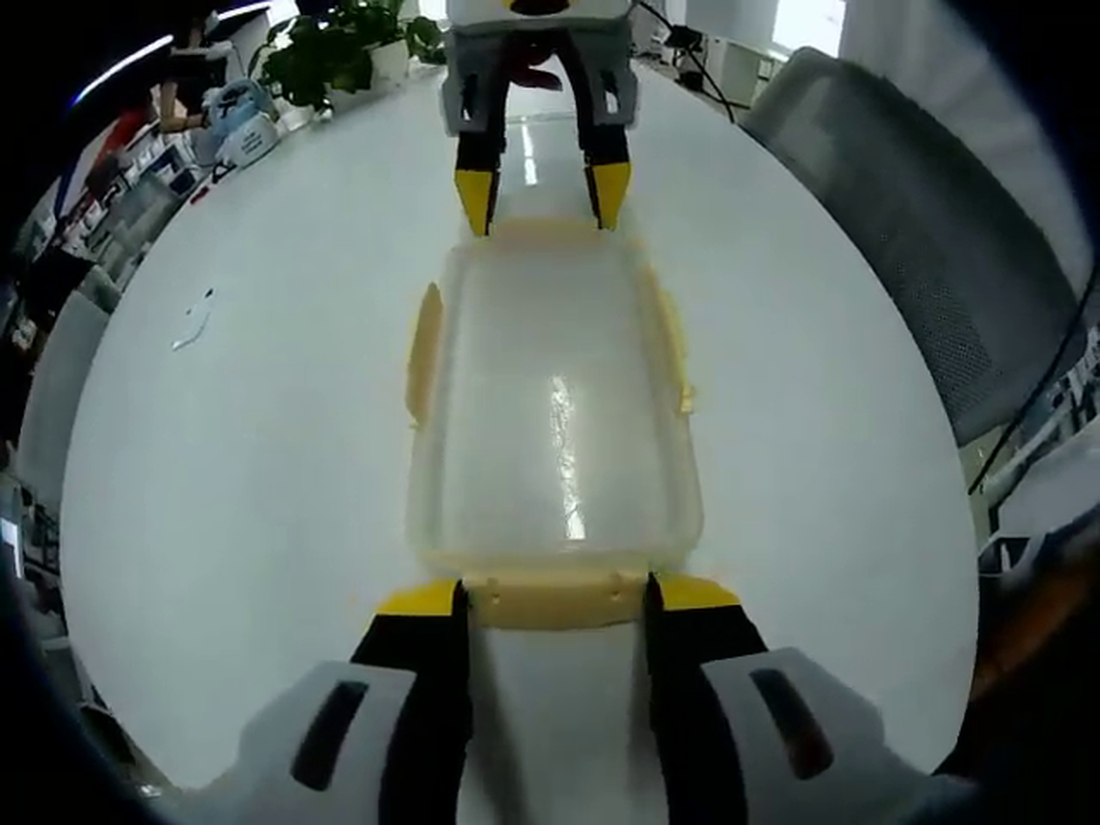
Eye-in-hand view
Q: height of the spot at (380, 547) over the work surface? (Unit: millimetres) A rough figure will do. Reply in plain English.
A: It's 0 mm up.
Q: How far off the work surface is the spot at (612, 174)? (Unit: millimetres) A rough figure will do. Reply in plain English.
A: Its height is 39 mm.
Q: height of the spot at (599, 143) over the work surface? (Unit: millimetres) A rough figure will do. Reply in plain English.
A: It's 55 mm up.
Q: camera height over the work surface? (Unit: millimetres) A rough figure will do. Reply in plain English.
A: It's 138 mm up.
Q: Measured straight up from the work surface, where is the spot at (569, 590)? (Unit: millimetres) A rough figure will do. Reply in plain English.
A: It's 16 mm up.
